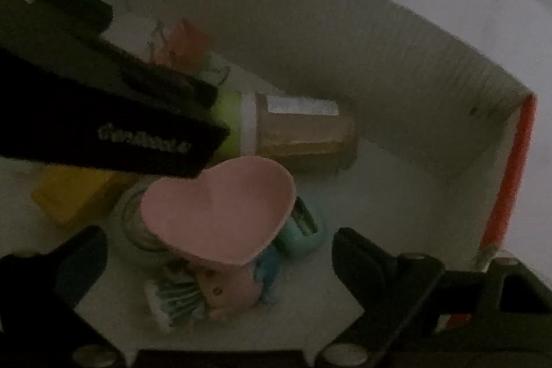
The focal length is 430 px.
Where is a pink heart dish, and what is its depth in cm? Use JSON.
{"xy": [219, 217], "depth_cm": 20.0}
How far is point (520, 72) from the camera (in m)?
0.311
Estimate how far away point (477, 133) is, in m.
0.202
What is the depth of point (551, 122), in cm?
28.4
